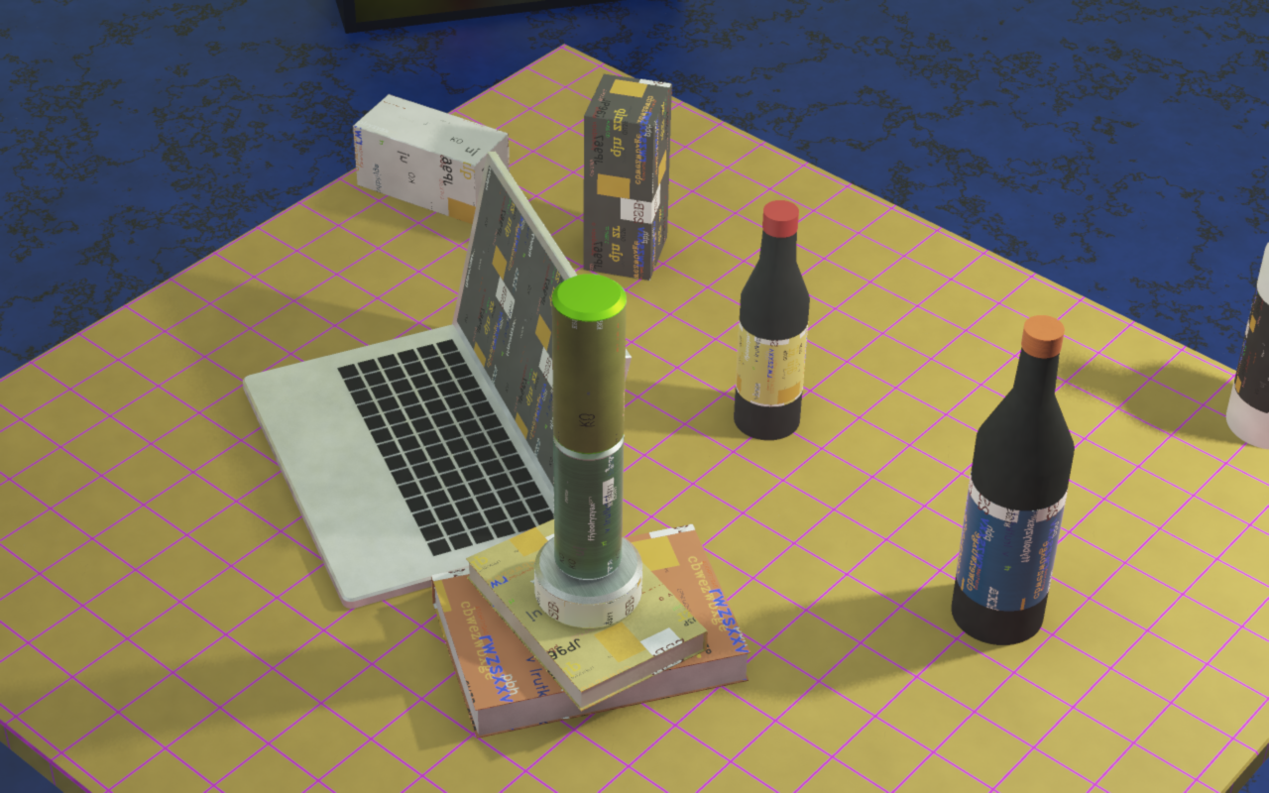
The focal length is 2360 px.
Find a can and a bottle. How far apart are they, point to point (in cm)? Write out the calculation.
Can: at (588, 363), depth ≈ 168.9 cm
Bottle: at (772, 332), depth ≈ 202.4 cm
Offset across the image ≈ 15.5 cm
Depth offset = 202.4 − 168.9 = 33.5 cm
Distance = √(offset across the image² + depth offset²) = √(15.5² + 33.5²) = 36.9 cm
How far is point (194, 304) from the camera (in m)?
2.238
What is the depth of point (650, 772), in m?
1.811
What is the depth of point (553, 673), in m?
1.838
